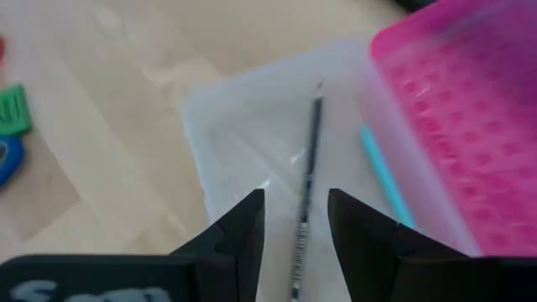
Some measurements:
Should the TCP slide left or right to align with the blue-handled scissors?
The blue-handled scissors? left.
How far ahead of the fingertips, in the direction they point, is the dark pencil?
Around 49 mm to go.
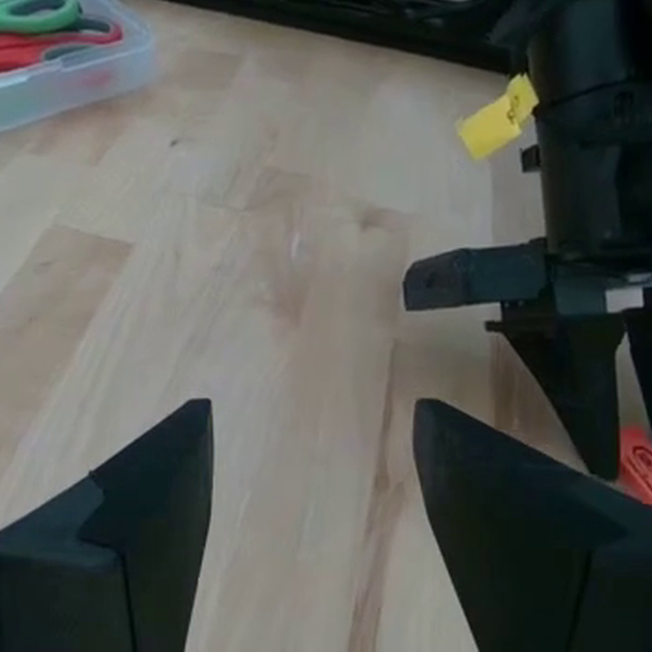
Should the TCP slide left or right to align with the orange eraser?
The orange eraser? right.
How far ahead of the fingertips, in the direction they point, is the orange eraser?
Around 115 mm to go.
